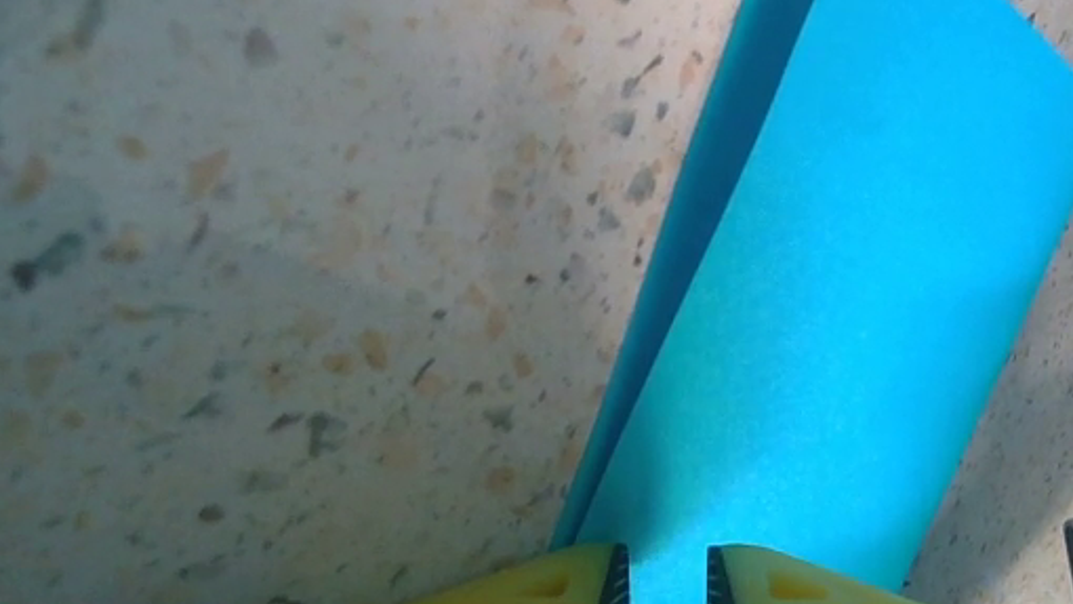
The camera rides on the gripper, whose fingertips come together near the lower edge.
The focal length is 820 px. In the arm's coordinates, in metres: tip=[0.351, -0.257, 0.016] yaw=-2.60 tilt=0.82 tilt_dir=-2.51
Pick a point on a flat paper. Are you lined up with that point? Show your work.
Flat paper: pixel (867, 262)
Spot straight below the gripper: (637, 561)
Offset right in the image: about 0.041 m
Offset up in the image: about 0.027 m
Image right, in the arm's axes = (cos(yaw), sin(yaw)) = (cos(-2.60), sin(-2.60)) = (-0.857, -0.516)
Image up, in the arm's axes = (-sin(yaw), cos(yaw)) = (0.516, -0.857)
Move = offset right * image right + offset up * image up = 0.041 * (-0.857, -0.516) + 0.027 * (0.516, -0.857) = (-0.021, -0.044) m
New position = tip + move = (0.351, -0.257) + (-0.021, -0.044) = (0.330, -0.301) m
Length of the move = sqrt((-0.021)^2 + (-0.044)^2) = 0.049 m
Lined up (within 0.02 m)? 0.049 >= 0.02, so no
